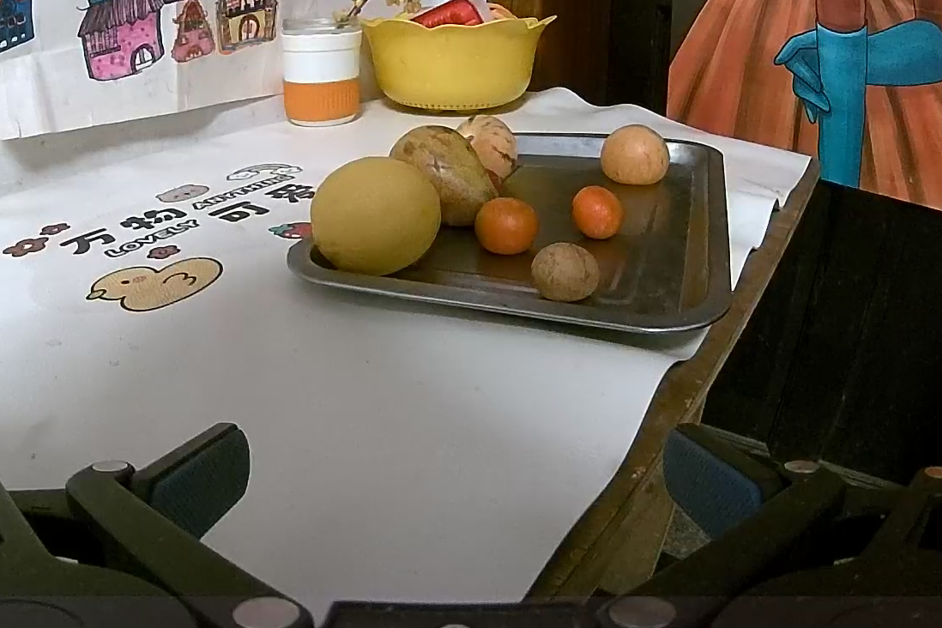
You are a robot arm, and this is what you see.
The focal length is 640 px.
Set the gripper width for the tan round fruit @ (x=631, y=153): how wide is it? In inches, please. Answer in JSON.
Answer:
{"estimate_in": 2}
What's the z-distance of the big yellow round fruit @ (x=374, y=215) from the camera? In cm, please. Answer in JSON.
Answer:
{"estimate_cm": 29}
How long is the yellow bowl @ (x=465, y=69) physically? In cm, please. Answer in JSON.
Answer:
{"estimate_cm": 17}
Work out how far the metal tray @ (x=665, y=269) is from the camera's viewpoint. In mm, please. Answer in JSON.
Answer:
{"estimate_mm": 305}
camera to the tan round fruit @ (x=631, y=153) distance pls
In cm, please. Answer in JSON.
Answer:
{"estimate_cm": 42}
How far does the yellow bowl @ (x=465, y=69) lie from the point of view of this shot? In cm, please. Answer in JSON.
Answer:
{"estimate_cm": 62}
